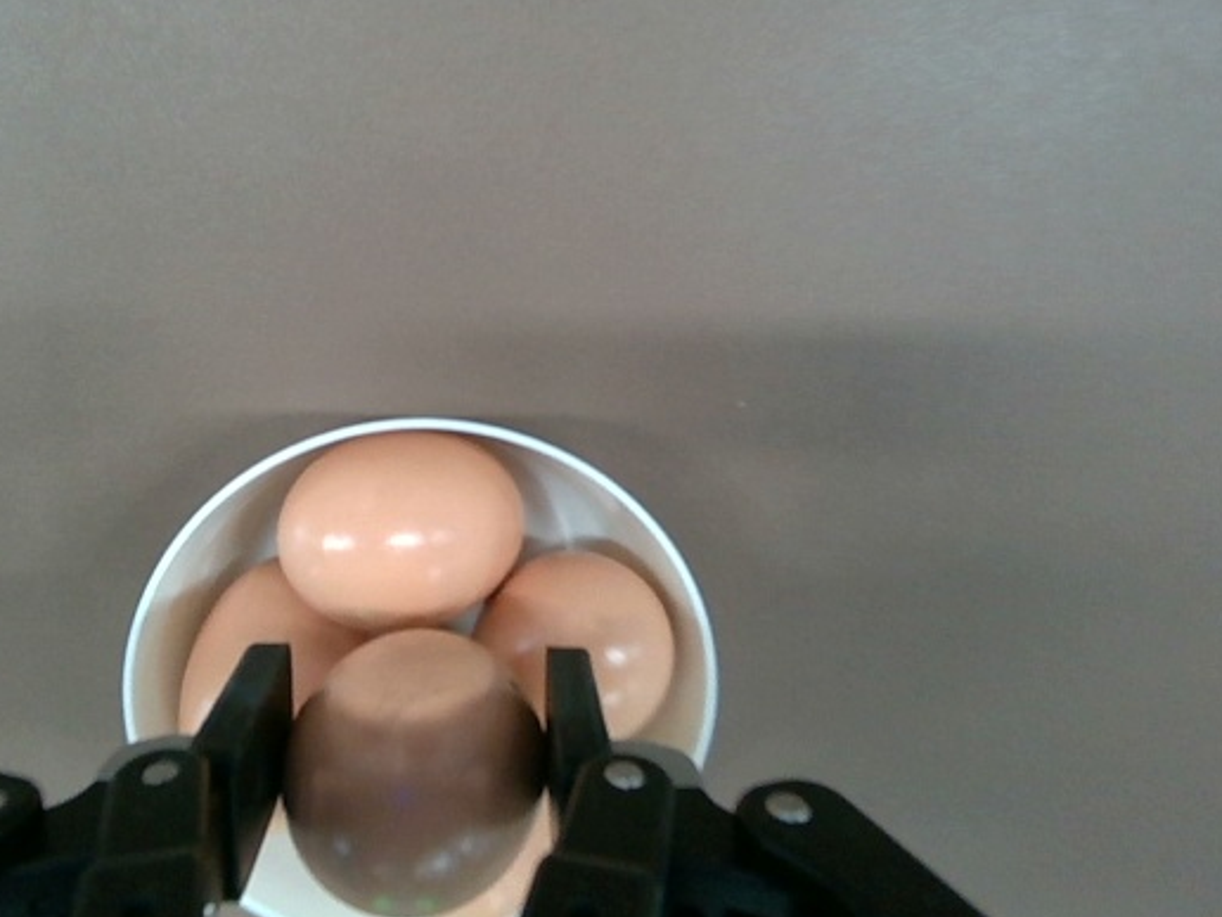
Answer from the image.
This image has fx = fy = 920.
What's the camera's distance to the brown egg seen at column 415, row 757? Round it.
14 centimeters

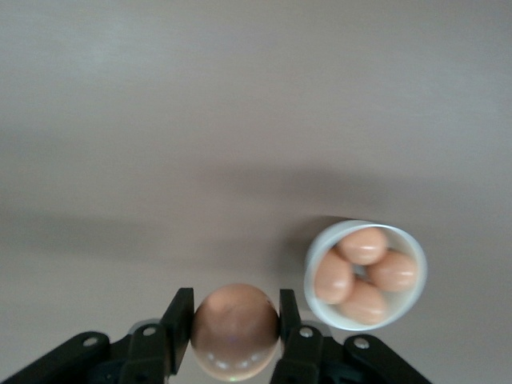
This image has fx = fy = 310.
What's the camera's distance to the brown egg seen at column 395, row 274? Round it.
31 centimeters

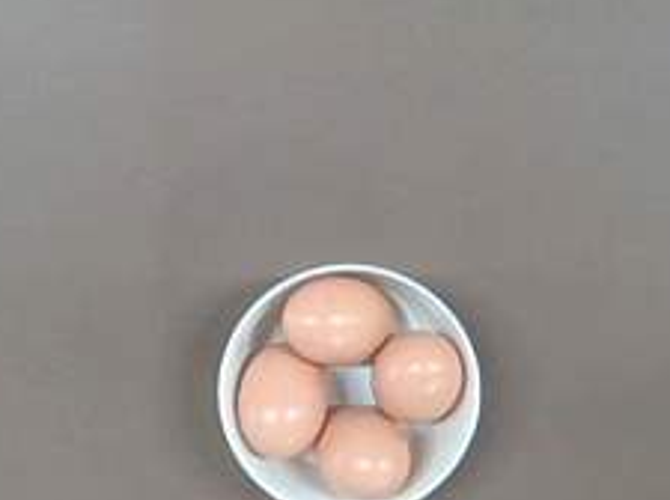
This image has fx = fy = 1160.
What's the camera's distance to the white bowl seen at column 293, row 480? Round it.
54 centimeters

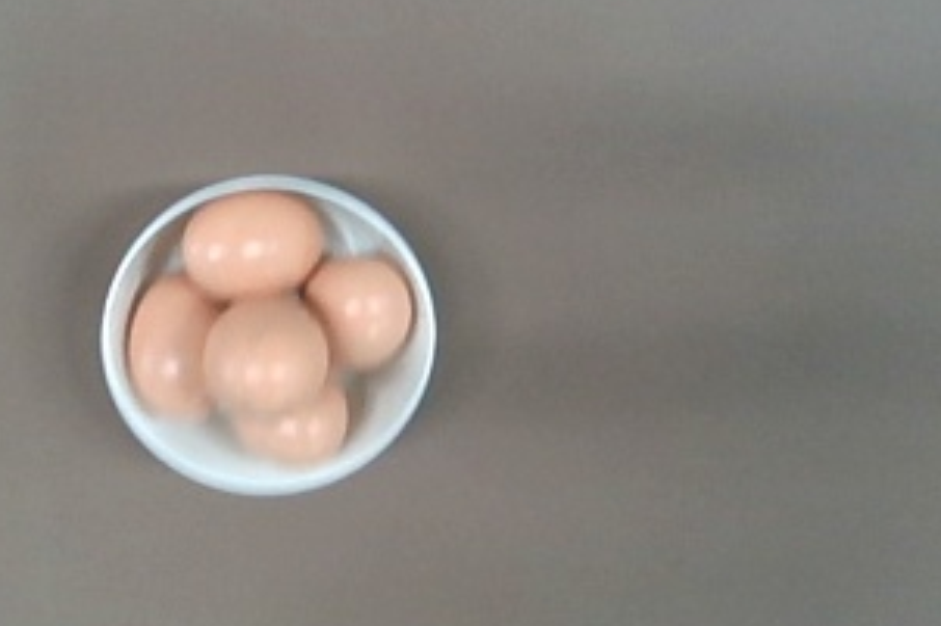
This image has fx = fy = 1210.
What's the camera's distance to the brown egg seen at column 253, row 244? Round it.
42 centimeters

